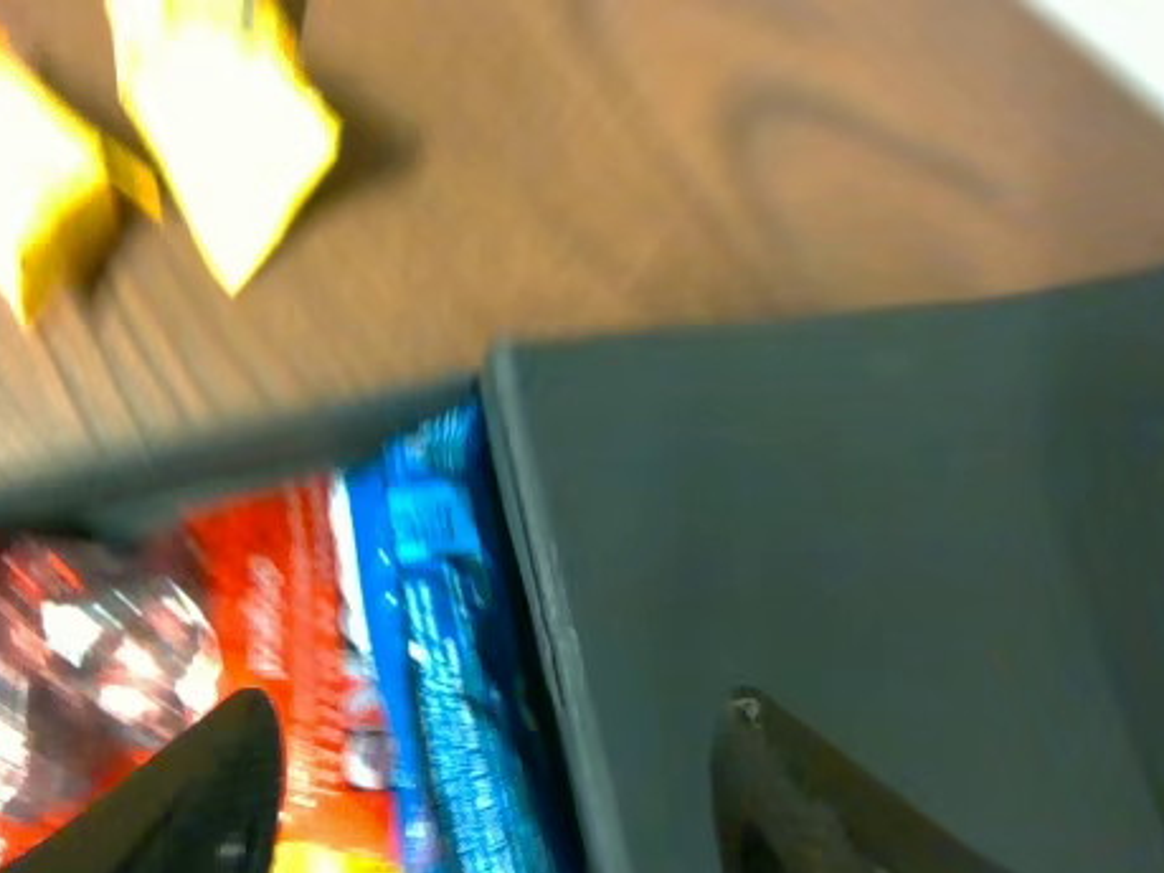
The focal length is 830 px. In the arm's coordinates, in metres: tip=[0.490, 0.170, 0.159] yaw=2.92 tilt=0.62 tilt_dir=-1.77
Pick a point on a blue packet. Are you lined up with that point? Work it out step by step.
Blue packet: at (488, 836)
Spot straight below the gripper: (498, 682)
Error right in the picture ≈ -0.002 m
Error up in the picture ≈ -0.034 m
Picture right, in the arm's axes = (cos(yaw), sin(yaw)) = (cos(2.92), sin(2.92)) = (-0.976, 0.220)
Picture up, in the arm's axes = (-sin(yaw), cos(yaw)) = (-0.220, -0.976)
Move = error right * picture right + error up * picture up = -0.002 * (-0.976, 0.220) + (-0.034) * (-0.220, -0.976) = (0.009, 0.033) m
Target = tip + move = (0.490, 0.170) + (0.009, 0.033) = (0.499, 0.203) m
Distance to move = sqrt(0.009^2 + 0.033^2) = 0.034 m
Lined up (within 0.02 m)? 0.034 >= 0.02, so no
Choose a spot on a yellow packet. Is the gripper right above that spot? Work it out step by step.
Yellow packet: at (234, 118)
Spot straight below the gripper: (498, 682)
Error right in the picture ≈ -0.083 m
Error up in the picture ≈ 0.167 m
Picture right, in the arm's axes = (cos(yaw), sin(yaw)) = (cos(2.92), sin(2.92)) = (-0.976, 0.220)
Picture up, in the arm's axes = (-sin(yaw), cos(yaw)) = (-0.220, -0.976)
Move = error right * picture right + error up * picture up = -0.083 * (-0.976, 0.220) + 0.167 * (-0.220, -0.976) = (0.044, -0.181) m
Target = tip + move = (0.490, 0.170) + (0.044, -0.181) = (0.534, -0.011) m
Distance to move = sqrt(0.044^2 + (-0.181)^2) = 0.186 m
Lined up (within 0.02 m)? 0.186 >= 0.02, so no
